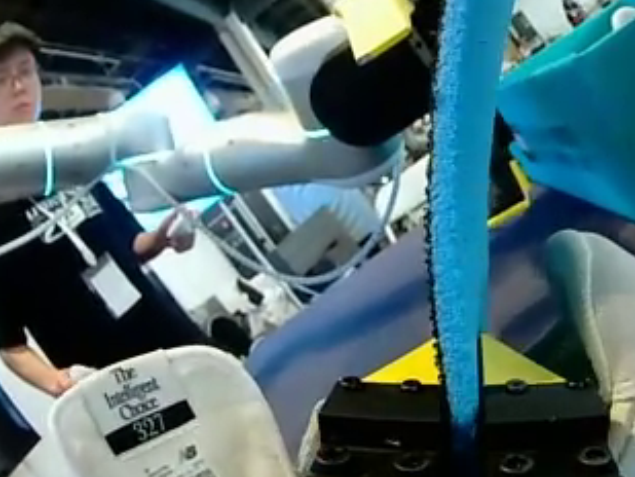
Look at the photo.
Input: From where the camera stands, is pixel (x=418, y=200) or pixel (x=218, y=391) closer?
Output: Pixel (x=218, y=391).
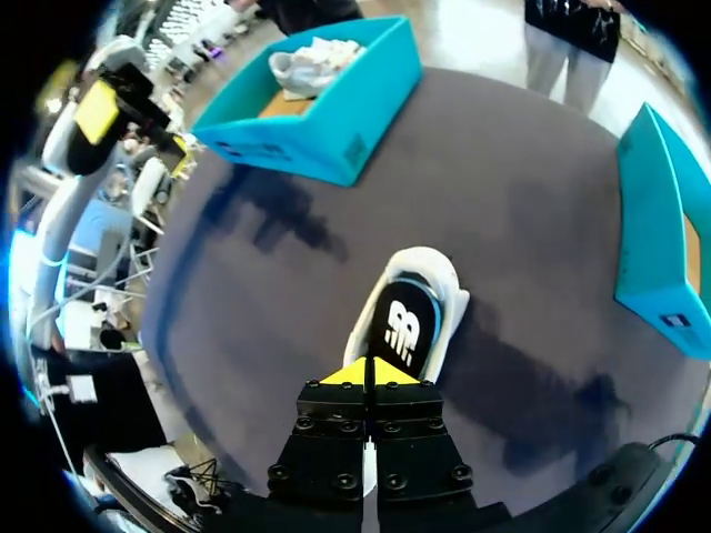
Input: From where the camera stands, is pixel (x=307, y=106) or pixel (x=359, y=239) closer?
Output: Pixel (x=359, y=239).
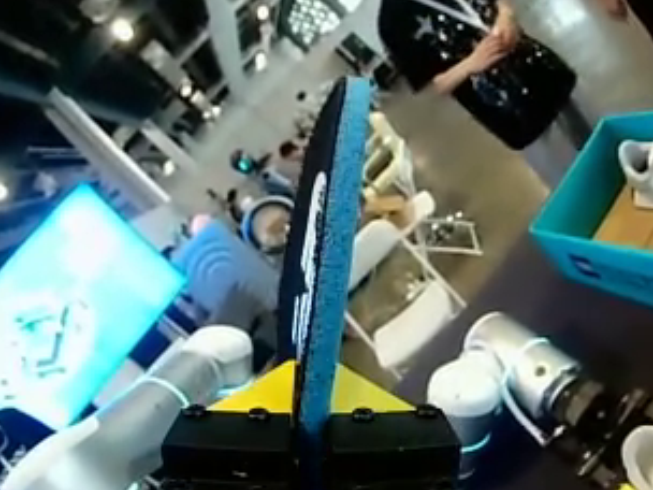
Input: From where the camera stands, is pixel (x=215, y=136) or pixel (x=544, y=480) closer?
Output: Pixel (x=544, y=480).
